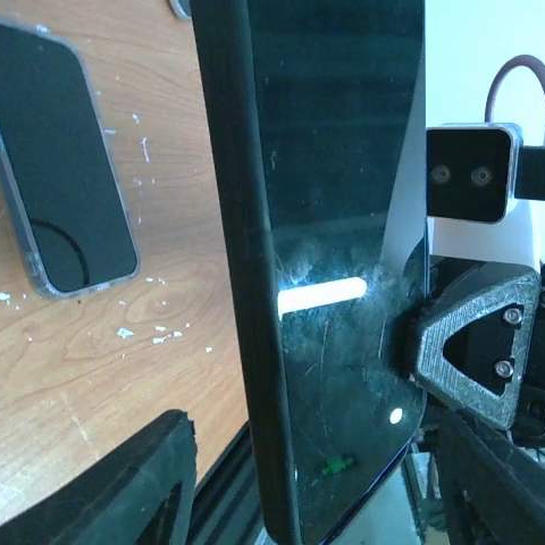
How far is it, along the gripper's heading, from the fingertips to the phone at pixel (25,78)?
Approx. 189 mm.

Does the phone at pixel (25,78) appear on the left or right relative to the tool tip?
Left.

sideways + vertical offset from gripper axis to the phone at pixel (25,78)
Left: 160 mm, up: 68 mm.

